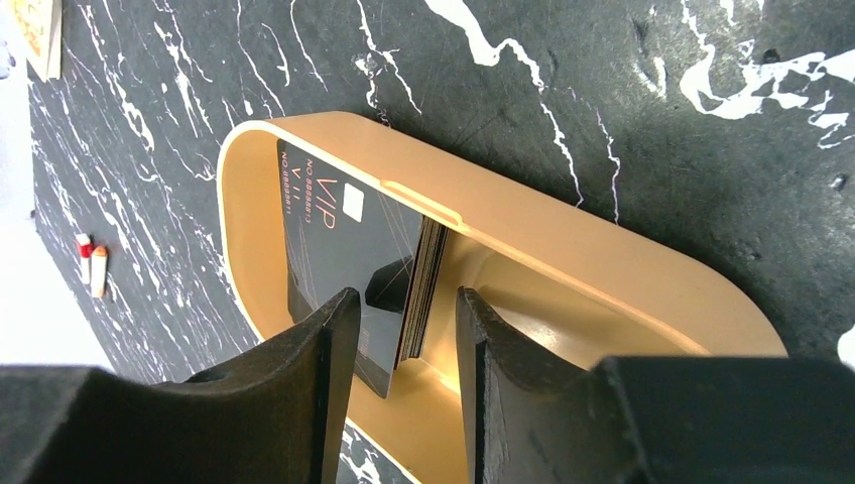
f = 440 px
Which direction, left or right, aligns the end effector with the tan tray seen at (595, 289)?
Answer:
My answer: right.
